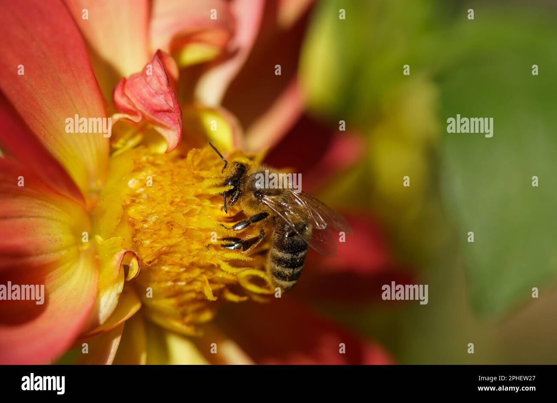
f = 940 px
[request] Estimate the physical length of the honey bee from the picture. Answer in cm. Answer in JSON.
[reply] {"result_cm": 1.6}
[request] Tell me the distance from the camera to the honey bee. Answer in cm. Answer in JSON.
[reply] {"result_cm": 8.5}
